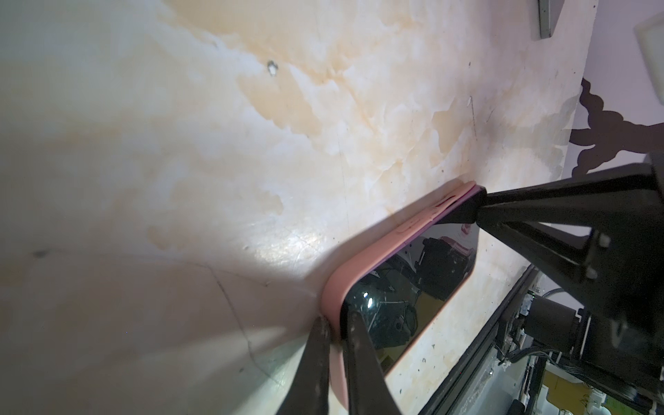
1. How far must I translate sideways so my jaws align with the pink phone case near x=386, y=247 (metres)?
Around 0.024 m right.
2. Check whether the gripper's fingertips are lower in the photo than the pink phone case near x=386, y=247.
Yes.
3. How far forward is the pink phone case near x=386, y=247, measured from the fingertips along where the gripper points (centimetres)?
About 2.5 cm along the axis.
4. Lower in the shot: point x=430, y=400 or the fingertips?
In the shot, point x=430, y=400 appears lower than the fingertips.
